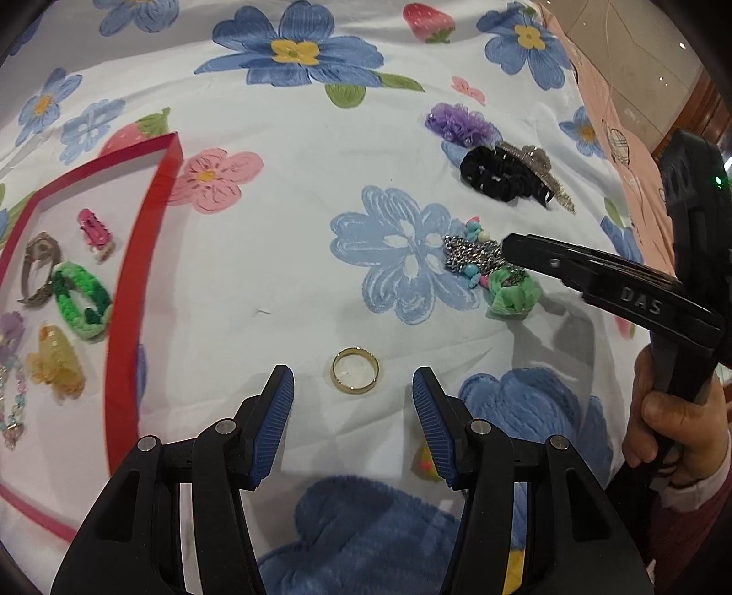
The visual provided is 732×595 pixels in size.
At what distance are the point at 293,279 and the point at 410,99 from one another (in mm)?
313

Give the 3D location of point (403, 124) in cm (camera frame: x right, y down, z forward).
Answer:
(5.6, -19.3, 26.2)

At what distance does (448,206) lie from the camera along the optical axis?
210 millimetres

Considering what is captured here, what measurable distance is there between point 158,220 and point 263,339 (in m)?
0.116

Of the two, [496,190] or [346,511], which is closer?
[346,511]

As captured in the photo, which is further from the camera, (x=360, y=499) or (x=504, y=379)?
(x=504, y=379)

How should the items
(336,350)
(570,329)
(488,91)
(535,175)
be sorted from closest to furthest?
(336,350) → (570,329) → (535,175) → (488,91)

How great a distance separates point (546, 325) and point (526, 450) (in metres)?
0.141

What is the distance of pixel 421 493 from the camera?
4.15 inches

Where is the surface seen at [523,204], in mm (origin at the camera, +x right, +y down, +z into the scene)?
(169, -96, 232)

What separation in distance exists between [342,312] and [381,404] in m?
0.053

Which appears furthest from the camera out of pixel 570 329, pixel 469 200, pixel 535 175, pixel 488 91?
pixel 488 91

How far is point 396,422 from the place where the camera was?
124 mm

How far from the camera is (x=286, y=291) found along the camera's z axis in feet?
0.497

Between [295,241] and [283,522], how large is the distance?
0.502 feet

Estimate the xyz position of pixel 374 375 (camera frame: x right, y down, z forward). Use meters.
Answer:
(0.010, 0.037, 0.137)

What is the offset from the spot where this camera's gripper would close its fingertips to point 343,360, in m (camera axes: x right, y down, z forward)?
(-0.005, -0.005, 0.008)

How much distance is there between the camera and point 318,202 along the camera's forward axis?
186 mm

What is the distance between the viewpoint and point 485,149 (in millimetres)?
220

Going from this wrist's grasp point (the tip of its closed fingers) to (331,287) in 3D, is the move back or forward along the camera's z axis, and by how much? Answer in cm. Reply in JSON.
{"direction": "forward", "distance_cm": 2.7}

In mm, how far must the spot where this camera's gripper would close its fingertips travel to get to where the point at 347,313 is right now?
36

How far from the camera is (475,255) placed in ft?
0.615

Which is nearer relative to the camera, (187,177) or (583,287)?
(583,287)

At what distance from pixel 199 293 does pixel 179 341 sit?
0.099ft

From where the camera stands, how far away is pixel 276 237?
167 mm

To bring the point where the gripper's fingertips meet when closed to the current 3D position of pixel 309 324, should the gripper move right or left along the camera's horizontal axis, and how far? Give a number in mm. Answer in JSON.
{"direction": "left", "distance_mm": 22}

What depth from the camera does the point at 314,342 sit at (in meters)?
0.141
